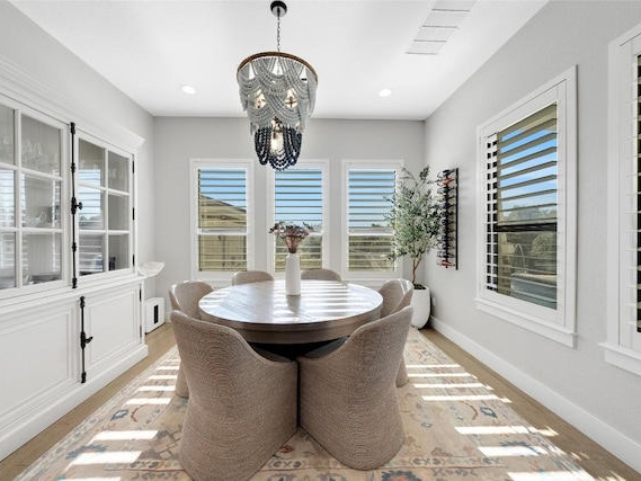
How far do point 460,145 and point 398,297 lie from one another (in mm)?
2031

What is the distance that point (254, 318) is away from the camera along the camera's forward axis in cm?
151

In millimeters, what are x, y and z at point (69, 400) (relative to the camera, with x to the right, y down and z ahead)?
(-1785, 1134, 1962)

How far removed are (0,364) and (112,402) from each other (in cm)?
75

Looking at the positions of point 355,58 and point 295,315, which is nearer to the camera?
point 295,315

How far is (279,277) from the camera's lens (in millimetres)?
3980

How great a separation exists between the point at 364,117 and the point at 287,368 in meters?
3.54

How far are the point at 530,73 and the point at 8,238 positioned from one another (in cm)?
382

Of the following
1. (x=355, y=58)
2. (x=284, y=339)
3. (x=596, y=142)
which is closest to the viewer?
(x=284, y=339)

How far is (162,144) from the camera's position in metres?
3.87

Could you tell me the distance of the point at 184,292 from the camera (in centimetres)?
212

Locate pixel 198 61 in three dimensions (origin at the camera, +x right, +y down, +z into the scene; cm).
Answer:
(-115, -168, 265)

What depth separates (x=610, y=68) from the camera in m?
1.70

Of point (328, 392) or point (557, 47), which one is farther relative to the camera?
point (557, 47)

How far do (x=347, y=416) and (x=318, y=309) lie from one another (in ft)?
1.86

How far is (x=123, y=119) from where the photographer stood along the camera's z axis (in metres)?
3.19

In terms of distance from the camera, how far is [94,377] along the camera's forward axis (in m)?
2.19

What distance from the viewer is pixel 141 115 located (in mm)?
3552

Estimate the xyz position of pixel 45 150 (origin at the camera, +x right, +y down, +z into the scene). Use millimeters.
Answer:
(-1938, -634, 1940)

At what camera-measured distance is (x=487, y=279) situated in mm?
2818

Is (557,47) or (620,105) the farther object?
(557,47)

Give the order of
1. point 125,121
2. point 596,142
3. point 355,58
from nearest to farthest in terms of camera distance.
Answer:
point 596,142 < point 355,58 < point 125,121

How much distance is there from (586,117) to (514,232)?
942mm
